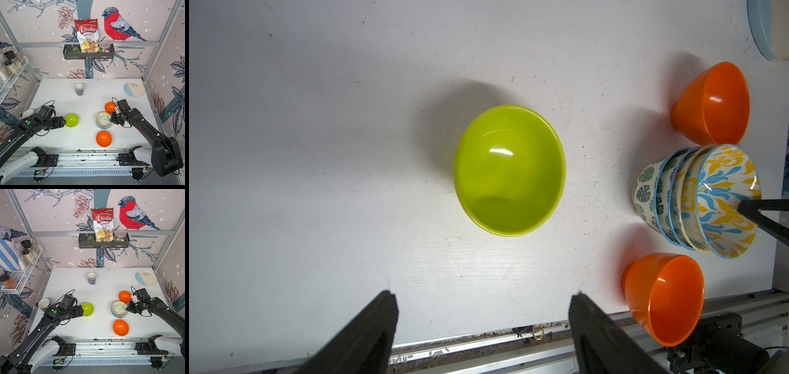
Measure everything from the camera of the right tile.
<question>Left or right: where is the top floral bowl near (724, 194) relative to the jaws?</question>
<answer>right</answer>
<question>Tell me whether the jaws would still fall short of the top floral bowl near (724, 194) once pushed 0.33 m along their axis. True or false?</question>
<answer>False.</answer>
